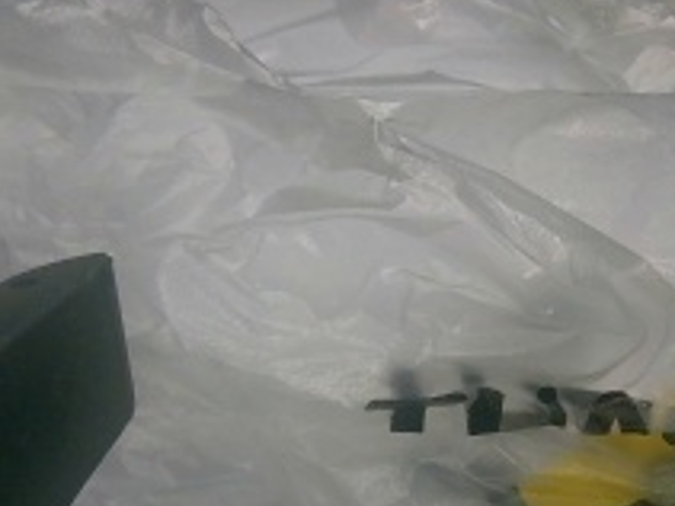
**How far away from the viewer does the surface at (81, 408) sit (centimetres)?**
7.9 cm

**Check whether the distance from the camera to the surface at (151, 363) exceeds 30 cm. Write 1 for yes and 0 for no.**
0

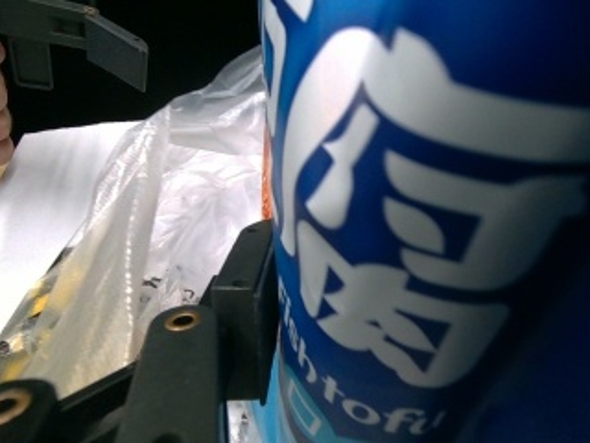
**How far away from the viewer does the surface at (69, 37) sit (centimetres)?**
21.7 cm

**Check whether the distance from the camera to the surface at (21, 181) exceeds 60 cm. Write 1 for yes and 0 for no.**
0

